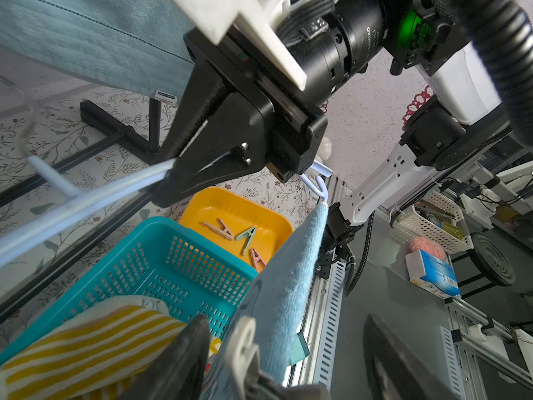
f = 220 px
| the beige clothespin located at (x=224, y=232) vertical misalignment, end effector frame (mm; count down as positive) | 208 |
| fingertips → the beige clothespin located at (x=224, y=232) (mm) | 442 |
